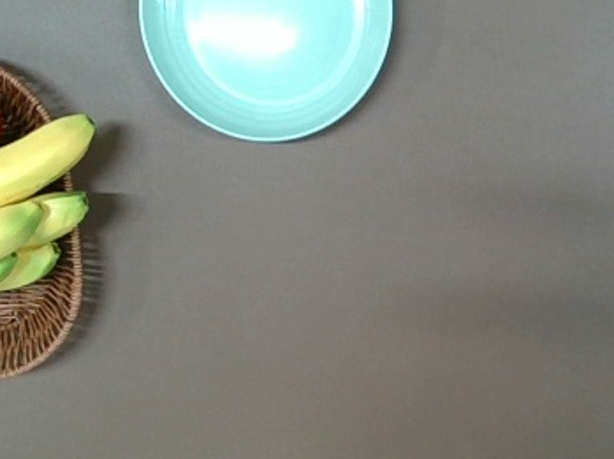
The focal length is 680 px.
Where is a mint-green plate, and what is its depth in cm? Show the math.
Location: (268, 11)
Edges: (139, 8), (391, 8)
Apparent span = 391 - 139 = 252 px
Actual span ≈ 19.6 cm
Depth = focal length × actual span / apparent span = 680 × 19.6 / 252 = 52.9 cm
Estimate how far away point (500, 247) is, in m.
0.590
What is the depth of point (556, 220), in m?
0.584
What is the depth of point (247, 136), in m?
0.551
